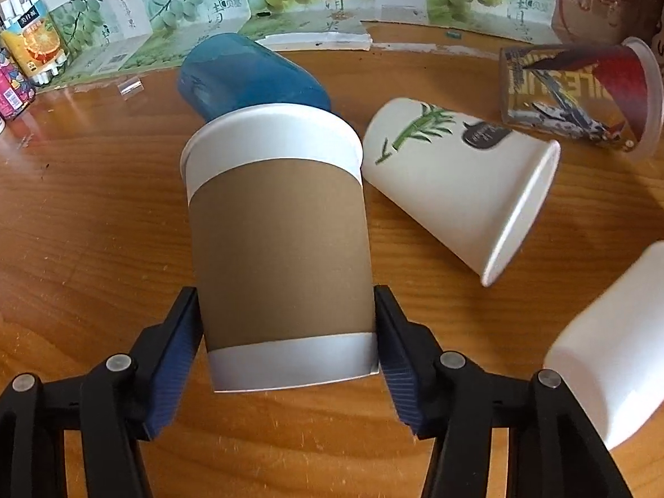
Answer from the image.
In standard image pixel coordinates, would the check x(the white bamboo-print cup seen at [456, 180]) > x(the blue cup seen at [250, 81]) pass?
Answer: Yes
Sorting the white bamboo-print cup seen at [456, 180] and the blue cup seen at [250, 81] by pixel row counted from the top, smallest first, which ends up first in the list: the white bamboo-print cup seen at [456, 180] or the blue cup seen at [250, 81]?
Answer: The blue cup
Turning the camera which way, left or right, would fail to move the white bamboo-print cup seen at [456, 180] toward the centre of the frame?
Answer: Left
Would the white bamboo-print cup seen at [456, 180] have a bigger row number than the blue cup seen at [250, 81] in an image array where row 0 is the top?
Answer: Yes
